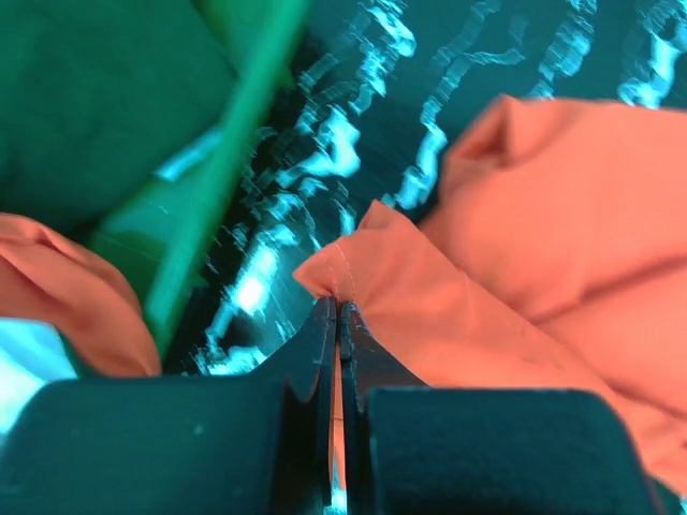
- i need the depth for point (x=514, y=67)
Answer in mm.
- approx. 254 mm
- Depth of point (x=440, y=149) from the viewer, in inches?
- approx. 10 in
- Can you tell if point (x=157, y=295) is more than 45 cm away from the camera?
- no
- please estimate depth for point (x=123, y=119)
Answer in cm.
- approx. 22 cm
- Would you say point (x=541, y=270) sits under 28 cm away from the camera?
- yes
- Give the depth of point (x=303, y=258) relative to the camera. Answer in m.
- approx. 0.25 m
